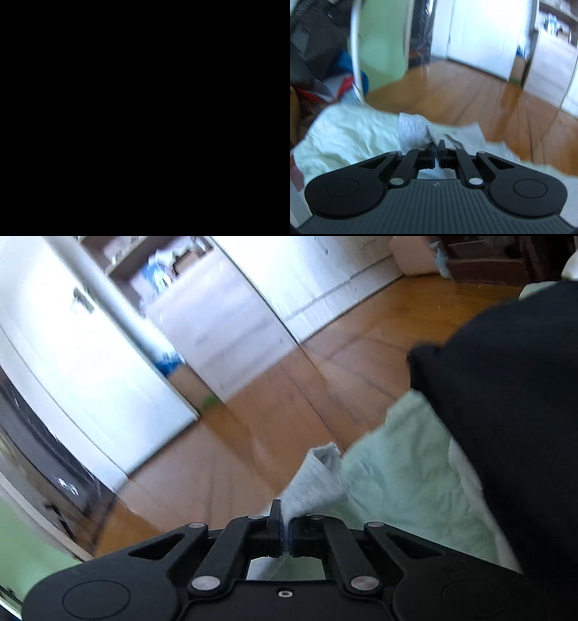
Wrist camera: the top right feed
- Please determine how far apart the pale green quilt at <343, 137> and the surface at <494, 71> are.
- 1.297 m
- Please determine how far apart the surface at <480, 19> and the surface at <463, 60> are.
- 0.506 m
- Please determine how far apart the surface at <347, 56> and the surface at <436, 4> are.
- 1.487 m
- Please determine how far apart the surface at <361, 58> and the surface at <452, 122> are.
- 0.531 m
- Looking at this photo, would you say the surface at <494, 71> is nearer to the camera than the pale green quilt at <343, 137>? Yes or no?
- no
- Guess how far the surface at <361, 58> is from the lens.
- 0.549 m
